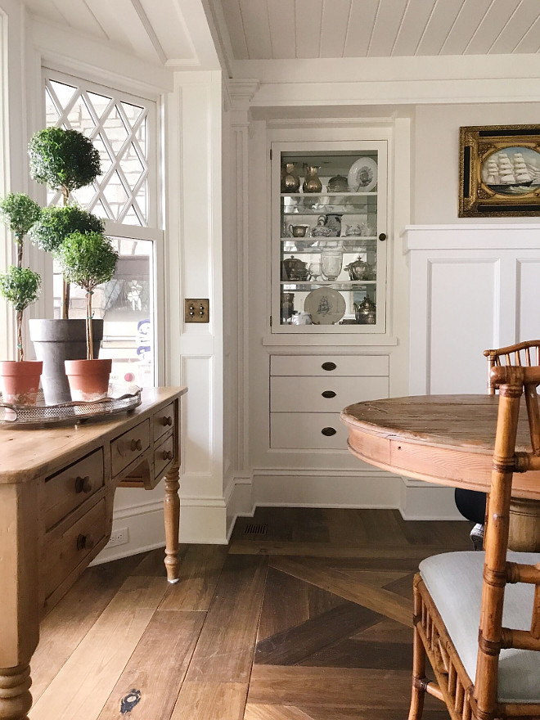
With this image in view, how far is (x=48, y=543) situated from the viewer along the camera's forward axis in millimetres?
981

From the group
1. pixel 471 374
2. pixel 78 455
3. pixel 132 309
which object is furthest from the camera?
pixel 471 374

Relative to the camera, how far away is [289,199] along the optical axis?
10.8 feet

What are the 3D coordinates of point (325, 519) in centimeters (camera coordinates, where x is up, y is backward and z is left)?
(-94, -301, -32)

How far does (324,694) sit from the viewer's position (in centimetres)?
152

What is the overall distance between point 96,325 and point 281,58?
220 cm

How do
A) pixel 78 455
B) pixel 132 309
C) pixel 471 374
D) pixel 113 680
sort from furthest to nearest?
1. pixel 471 374
2. pixel 132 309
3. pixel 113 680
4. pixel 78 455

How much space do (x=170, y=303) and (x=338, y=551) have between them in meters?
1.51

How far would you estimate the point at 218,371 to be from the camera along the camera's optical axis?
2650 mm

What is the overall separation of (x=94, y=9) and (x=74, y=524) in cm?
208

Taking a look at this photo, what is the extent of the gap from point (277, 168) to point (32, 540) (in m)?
2.86

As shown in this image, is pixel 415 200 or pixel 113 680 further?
pixel 415 200

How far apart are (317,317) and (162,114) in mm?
1476

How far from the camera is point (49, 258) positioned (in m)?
2.20

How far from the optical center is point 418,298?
118 inches

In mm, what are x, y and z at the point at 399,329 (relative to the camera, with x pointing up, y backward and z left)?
(193, -3225, -816)

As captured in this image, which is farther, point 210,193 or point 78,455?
point 210,193

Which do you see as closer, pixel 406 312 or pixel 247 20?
pixel 247 20

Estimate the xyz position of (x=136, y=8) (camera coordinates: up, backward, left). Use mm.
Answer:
(1423, -2076, 542)

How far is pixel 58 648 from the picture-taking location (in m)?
1.73

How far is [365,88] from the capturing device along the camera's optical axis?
2957mm

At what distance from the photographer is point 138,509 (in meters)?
2.52

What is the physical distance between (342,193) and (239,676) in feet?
8.88
